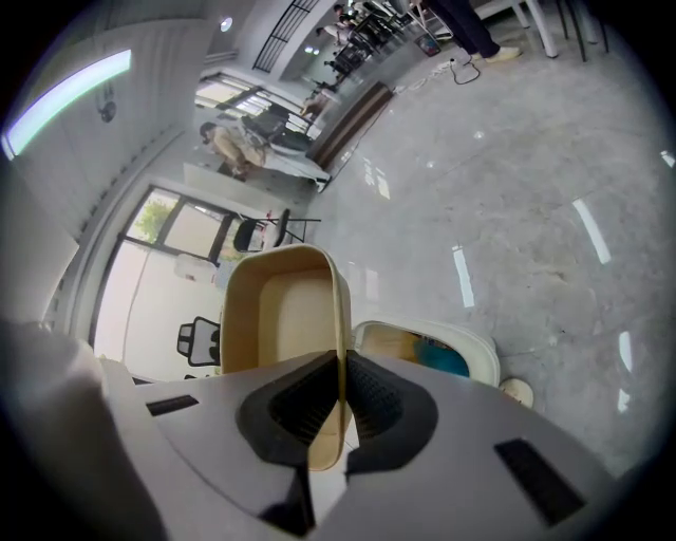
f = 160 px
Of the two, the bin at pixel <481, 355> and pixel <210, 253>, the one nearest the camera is the bin at pixel <481, 355>.
